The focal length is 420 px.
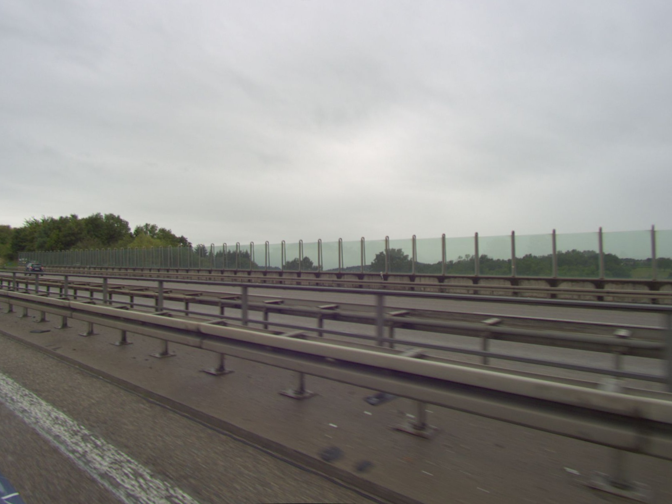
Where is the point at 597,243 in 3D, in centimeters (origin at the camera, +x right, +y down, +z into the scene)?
(1270, -42, 2137)

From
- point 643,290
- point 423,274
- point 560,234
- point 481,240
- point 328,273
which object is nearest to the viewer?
point 643,290

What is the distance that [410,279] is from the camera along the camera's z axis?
27.2 m

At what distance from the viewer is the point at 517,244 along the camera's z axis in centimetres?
2364

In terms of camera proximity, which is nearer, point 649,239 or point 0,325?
point 0,325

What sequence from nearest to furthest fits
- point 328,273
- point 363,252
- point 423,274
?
point 423,274
point 363,252
point 328,273

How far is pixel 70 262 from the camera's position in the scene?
6419 cm

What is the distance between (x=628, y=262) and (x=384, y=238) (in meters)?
13.1

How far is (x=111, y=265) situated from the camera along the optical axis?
5494 centimetres

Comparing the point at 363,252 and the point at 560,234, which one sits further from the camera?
the point at 363,252

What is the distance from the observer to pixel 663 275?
19845mm

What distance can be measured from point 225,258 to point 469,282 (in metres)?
23.6

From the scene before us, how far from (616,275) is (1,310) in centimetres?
2475

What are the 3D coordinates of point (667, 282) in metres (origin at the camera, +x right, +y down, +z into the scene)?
(14.65, 1.32, 19.62)

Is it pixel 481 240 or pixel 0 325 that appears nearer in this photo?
pixel 0 325

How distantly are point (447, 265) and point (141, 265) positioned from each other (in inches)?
1503

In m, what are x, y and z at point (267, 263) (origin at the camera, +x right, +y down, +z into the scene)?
(-5.94, 1.01, 36.06)

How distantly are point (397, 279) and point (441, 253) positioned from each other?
3342 millimetres

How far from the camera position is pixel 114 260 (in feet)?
178

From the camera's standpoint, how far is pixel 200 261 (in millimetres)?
41933

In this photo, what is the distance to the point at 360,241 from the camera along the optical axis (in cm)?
2986

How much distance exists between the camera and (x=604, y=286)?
21048mm

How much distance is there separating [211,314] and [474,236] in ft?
57.9
